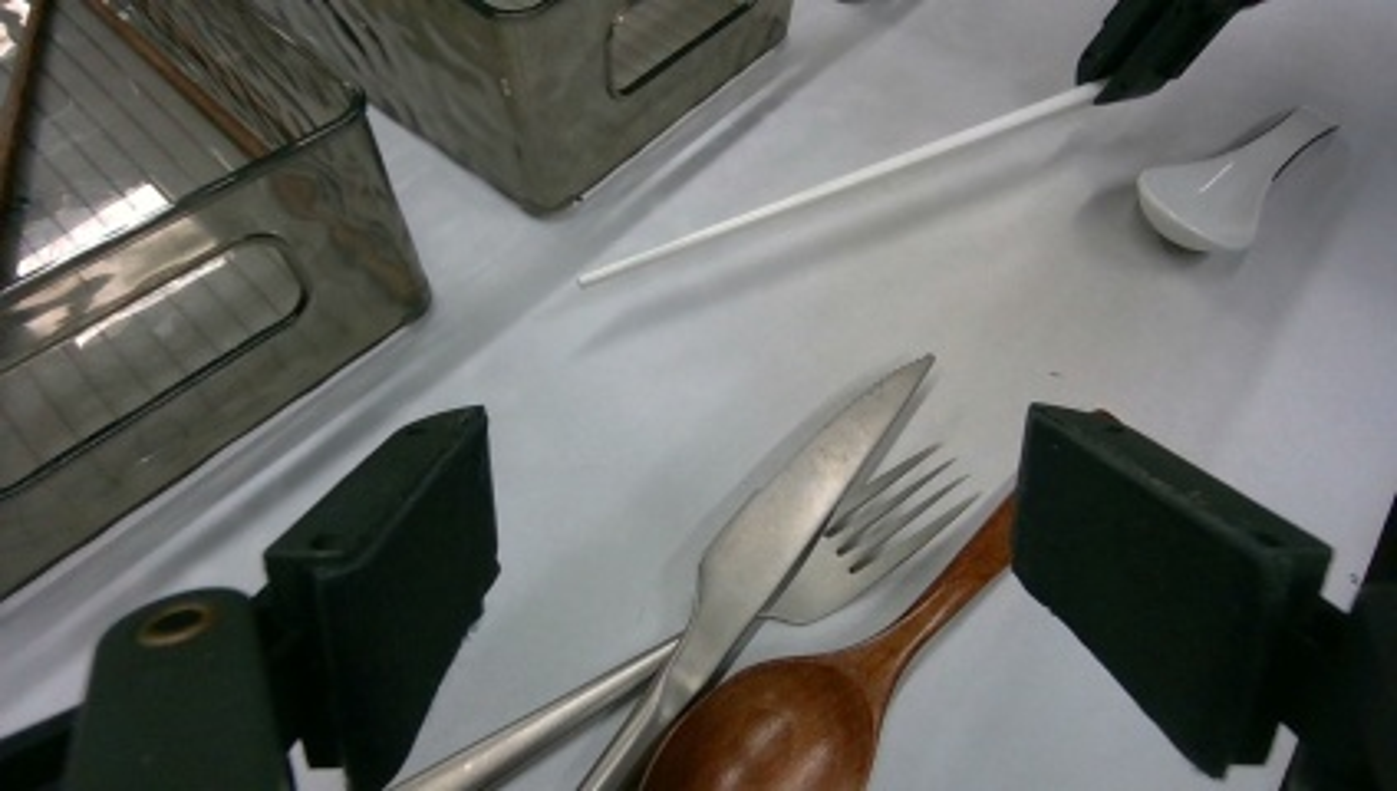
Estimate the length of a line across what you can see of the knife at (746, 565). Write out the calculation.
Real size ~ 2.2 cm
Opposite edges: (713, 542), (780, 589)
Size in pixels = sqrt((780 - 713)**2 + (589 - 542)**2) = 82 px
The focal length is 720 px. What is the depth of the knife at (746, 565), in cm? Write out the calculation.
Depth = focal length * real size / size in pixels = 720 * 2.2 / 82 = 19.3 cm
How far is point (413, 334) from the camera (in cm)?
22.4
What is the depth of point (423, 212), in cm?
24.8
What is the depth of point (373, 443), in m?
0.206
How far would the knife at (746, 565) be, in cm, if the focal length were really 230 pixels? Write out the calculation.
Depth = focal length * real size / size in pixels = 230 * 2.2 / 82 = 6.2 cm
